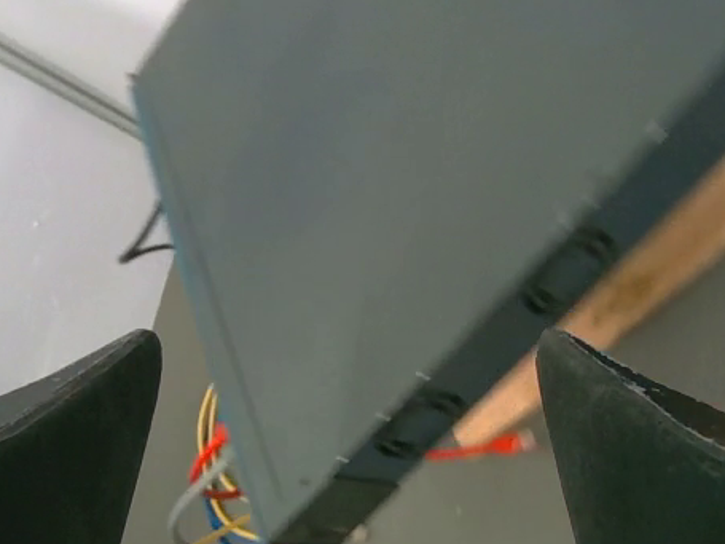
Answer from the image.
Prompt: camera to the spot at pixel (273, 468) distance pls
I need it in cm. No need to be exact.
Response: Around 26 cm.

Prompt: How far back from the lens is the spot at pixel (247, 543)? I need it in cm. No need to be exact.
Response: Around 68 cm.

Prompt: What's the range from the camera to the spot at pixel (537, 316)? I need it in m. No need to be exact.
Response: Around 0.22 m.

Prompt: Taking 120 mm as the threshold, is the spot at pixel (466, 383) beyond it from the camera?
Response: Yes.

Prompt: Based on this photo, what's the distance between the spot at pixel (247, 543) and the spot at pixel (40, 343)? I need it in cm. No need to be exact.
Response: Around 47 cm.

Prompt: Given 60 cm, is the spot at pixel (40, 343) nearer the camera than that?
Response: No.

